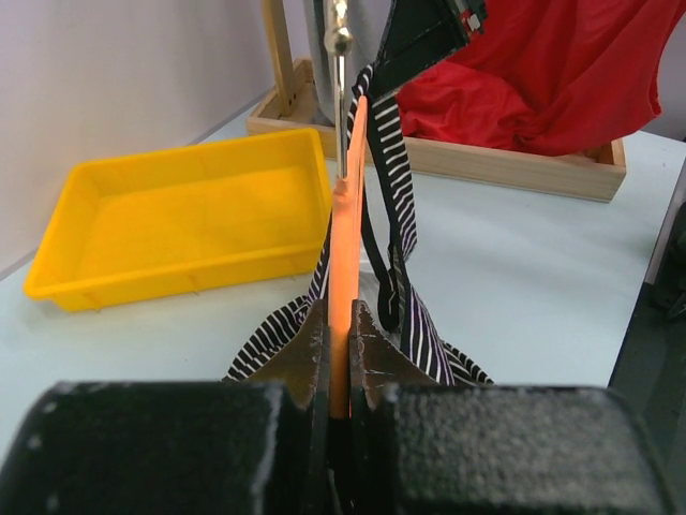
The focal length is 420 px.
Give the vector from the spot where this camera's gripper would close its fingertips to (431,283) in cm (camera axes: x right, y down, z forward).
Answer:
(10.7, 1.1, 37.3)

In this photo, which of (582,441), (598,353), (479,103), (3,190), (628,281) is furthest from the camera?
(479,103)

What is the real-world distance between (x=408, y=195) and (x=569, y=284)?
0.27m

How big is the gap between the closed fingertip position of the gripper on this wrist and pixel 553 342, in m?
0.40

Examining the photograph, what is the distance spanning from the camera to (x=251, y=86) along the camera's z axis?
841mm

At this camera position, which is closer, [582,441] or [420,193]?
[582,441]

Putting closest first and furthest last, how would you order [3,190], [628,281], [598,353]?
[598,353] < [628,281] < [3,190]

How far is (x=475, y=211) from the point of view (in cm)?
59.8

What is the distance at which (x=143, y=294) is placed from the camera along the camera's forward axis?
51.4cm

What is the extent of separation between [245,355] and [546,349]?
13.12 inches

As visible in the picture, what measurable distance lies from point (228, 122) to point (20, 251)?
0.40 m

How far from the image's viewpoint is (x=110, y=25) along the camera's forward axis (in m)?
0.59

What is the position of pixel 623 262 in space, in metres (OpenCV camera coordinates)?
(0.354, 0.002, 0.531)

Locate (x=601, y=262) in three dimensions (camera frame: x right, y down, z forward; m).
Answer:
(0.327, 0.002, 0.532)

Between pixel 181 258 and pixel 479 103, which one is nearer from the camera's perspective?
pixel 181 258

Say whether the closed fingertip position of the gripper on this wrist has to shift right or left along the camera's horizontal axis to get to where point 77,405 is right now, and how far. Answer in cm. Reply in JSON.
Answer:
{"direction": "left", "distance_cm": 2.0}

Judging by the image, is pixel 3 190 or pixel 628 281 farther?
pixel 3 190

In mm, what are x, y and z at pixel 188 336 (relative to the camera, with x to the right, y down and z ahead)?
(-187, 89, 493)

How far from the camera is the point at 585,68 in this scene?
1.798ft

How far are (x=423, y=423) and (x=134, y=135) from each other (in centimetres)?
76.7

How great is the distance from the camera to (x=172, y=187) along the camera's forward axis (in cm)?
66.5

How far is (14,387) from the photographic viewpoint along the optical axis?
46.2cm

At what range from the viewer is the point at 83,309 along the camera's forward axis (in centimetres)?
52.1

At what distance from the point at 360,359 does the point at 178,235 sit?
56.6 cm

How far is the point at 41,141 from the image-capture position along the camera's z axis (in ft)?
1.88

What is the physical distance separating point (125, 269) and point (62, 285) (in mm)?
88

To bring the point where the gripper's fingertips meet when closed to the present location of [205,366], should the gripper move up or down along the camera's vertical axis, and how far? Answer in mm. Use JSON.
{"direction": "down", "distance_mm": 100}
